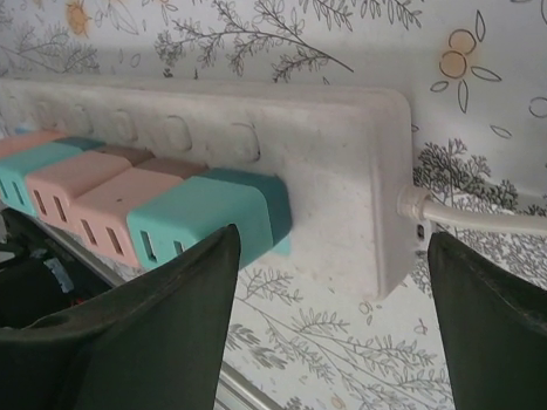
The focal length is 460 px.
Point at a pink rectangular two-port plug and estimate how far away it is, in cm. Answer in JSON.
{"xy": [56, 185], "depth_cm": 19.4}
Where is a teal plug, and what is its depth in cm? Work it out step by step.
Location: (214, 199)
Endpoints: (127, 218), (291, 218)
Size in the image = 291 - 127 = 164 px
Physical size ≈ 5.9 cm
Distance = focal length × physical size / size in the image = 460 × 5.9 / 164 = 16.5 cm
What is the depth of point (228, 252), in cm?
13.6
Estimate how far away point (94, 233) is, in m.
0.184
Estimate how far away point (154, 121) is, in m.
0.212
